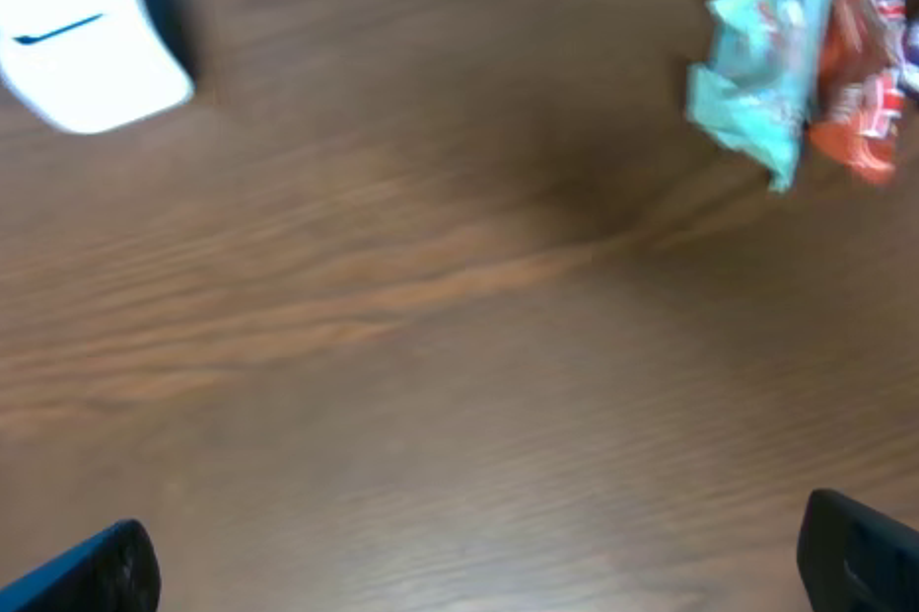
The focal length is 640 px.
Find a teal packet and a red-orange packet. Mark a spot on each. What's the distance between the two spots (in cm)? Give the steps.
Teal packet: at (752, 85), depth ≈ 31.7 cm
Red-orange packet: at (852, 133), depth ≈ 31.3 cm
Difference in the image plane ≈ 5.4 cm
Depth difference = 31.7 − 31.3 = 0.4 cm
Distance = √(difference in the image plane² + depth difference²) = √(5.4² + 0.4²) = 5.4 cm
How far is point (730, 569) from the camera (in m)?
0.319
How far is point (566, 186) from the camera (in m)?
0.368
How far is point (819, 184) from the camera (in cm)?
34.7
